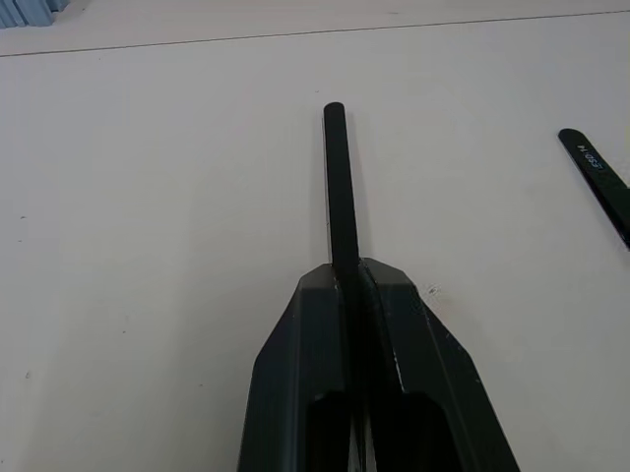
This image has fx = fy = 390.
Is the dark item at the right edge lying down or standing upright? Lying down
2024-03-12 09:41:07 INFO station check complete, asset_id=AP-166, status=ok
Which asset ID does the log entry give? AP-166
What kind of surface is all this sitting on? A flat white surface
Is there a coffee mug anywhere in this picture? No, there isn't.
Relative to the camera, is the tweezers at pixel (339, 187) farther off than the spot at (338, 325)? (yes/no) yes
